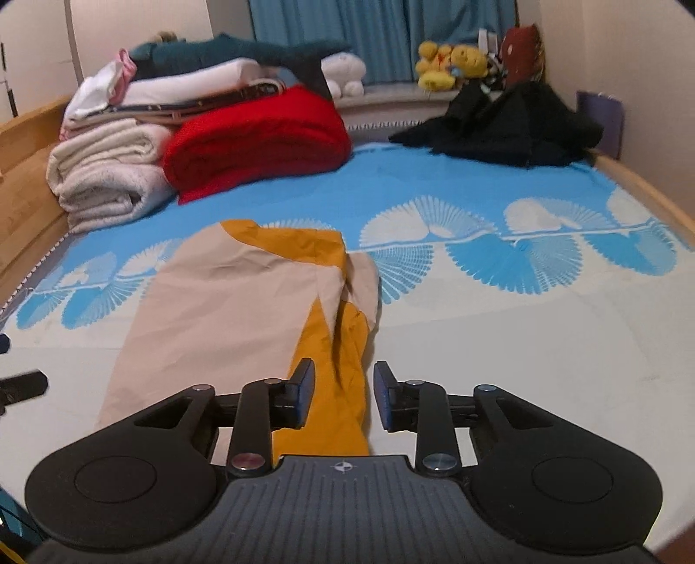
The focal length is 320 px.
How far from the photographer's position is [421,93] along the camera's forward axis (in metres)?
1.21

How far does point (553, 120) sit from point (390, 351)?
881mm

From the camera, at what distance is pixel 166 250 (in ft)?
2.33

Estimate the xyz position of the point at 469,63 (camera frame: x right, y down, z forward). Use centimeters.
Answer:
(55.4, -102.6, 110.6)

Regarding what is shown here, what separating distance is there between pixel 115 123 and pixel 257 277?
0.97 m

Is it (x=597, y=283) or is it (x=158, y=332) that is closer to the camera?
(x=158, y=332)

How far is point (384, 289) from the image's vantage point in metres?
0.48

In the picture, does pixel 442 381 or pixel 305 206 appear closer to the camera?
pixel 442 381

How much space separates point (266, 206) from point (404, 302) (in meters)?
0.49

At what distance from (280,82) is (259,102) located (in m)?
0.12

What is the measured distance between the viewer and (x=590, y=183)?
2.185 ft

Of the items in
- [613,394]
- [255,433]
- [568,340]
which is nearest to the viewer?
[255,433]

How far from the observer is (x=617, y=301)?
1.211 ft

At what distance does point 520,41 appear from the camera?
95.2 cm

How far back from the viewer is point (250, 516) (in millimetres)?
41

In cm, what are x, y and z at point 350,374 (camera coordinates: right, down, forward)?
(0.5, 8.6, 33.1)

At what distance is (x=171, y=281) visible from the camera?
16.38 inches

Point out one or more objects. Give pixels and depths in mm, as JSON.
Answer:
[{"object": "red blanket", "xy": [261, 139], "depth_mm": 825}]
